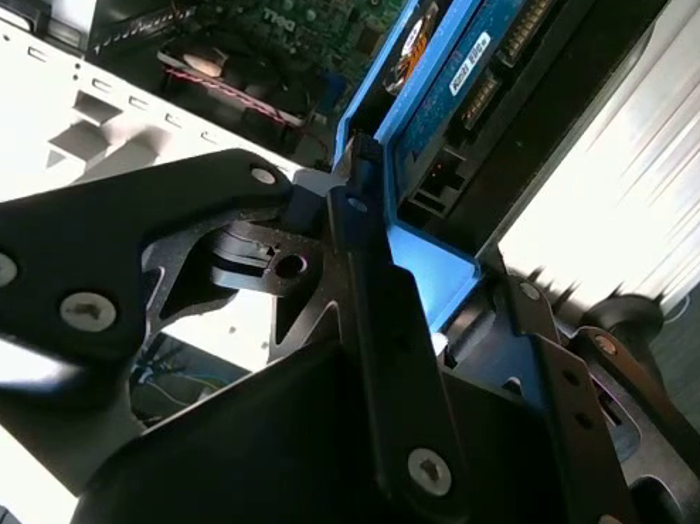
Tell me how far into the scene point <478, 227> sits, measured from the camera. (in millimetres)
About 134 millimetres.
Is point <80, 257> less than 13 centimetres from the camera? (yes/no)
Yes
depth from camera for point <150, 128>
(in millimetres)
Around 512 millimetres.
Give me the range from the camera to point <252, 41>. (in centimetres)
I'd estimate 44.1 centimetres.
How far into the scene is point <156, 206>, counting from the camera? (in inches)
I'd estimate 3.5 inches.
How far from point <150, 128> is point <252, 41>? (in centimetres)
It comes to 13.6 centimetres.
